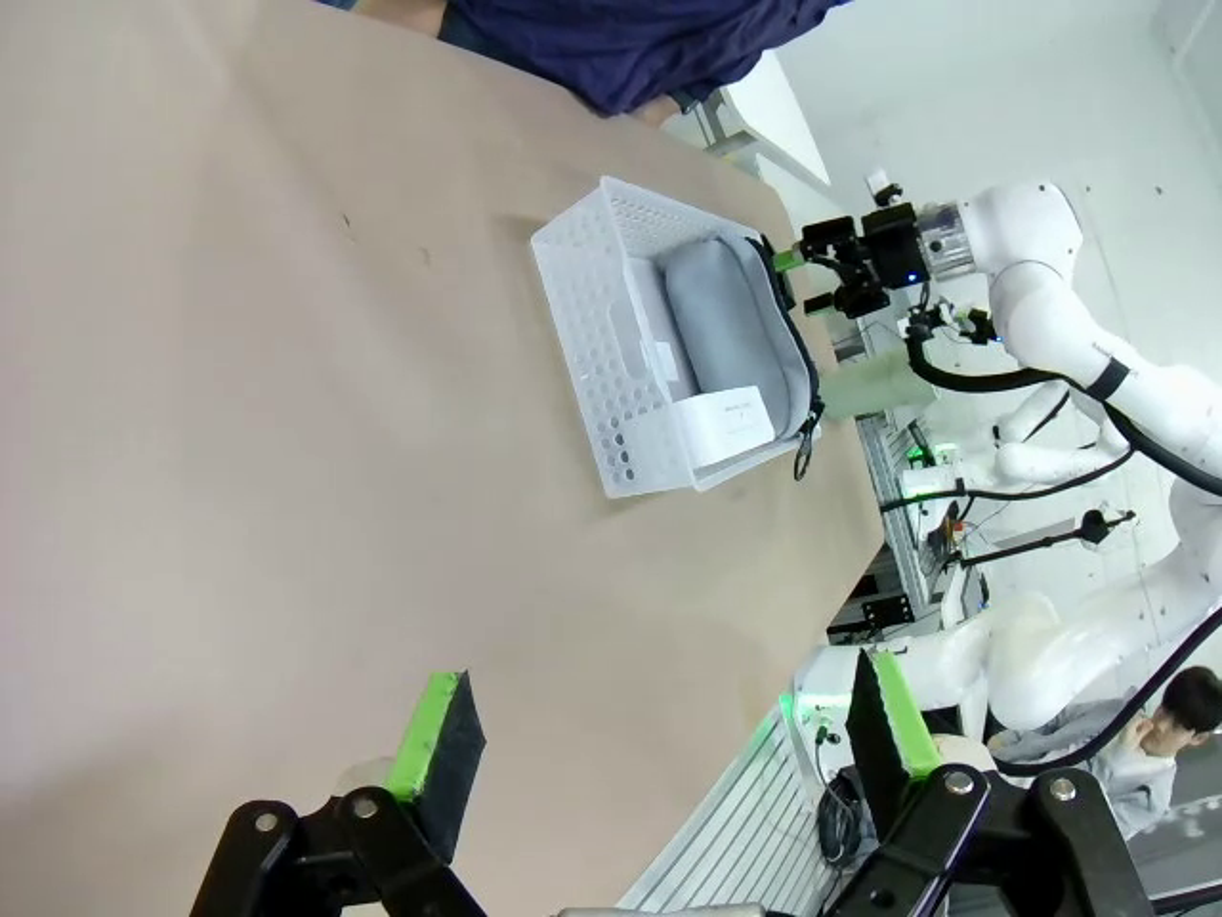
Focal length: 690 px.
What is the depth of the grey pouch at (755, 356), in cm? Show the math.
Actual span ≈ 9.7 cm
Edges: (698, 379), (801, 339)
Span in pixels = √((801 - 698)² + (379 - 339)²) = 110 px
Depth = focal length × actual span / span in pixels = 690 × 9.7 / 110 = 60.8 cm
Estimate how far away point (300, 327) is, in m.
0.305
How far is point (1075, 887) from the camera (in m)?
0.063
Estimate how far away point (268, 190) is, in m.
0.302
